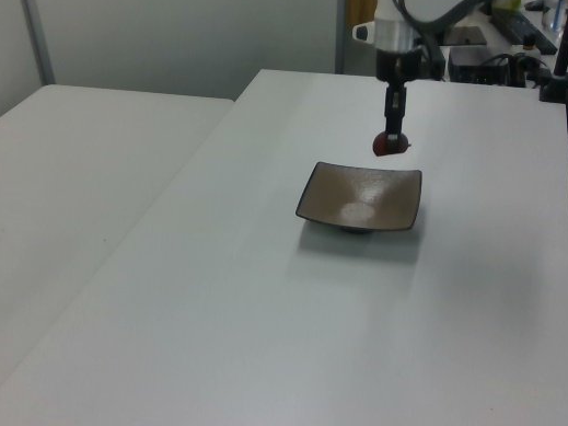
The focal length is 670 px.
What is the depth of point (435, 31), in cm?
97.4
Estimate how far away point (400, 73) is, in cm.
111.9
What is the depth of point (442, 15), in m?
0.946
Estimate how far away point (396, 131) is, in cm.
116.2
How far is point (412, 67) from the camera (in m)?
1.116
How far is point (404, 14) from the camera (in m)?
0.984
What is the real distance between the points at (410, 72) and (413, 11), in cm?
17.1
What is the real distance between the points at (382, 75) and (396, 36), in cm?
7.2
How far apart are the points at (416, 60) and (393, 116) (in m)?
0.097
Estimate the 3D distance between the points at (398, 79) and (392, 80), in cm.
1.1
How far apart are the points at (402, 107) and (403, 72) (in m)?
0.058
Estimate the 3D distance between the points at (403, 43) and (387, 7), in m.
0.062
